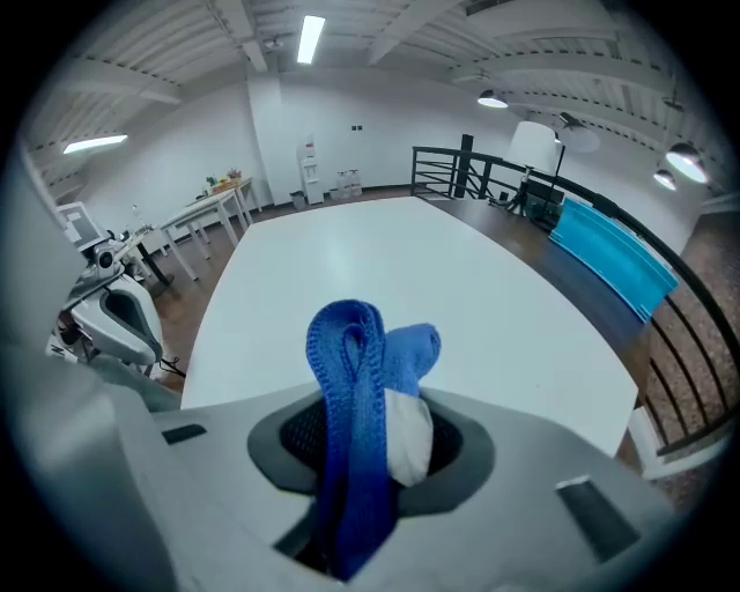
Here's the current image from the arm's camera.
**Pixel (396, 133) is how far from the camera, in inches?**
About 118.0 inches from the camera.

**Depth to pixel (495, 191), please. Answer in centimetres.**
Depth: 317.4 centimetres.

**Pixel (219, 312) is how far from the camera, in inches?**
8.8 inches or so.

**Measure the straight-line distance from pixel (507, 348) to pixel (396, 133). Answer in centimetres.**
Approximately 457.6 centimetres.

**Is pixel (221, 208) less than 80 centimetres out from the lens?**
No.

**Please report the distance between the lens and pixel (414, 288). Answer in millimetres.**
Pixel (414, 288) sits about 243 millimetres away.

